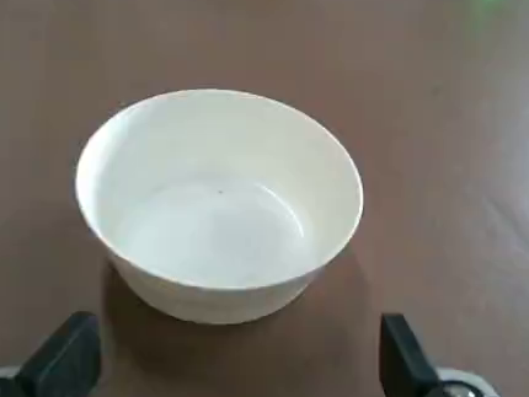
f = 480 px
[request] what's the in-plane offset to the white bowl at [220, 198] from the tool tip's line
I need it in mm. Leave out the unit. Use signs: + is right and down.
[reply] [-18, -21]
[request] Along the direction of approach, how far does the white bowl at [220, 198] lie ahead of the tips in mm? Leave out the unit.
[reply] 97
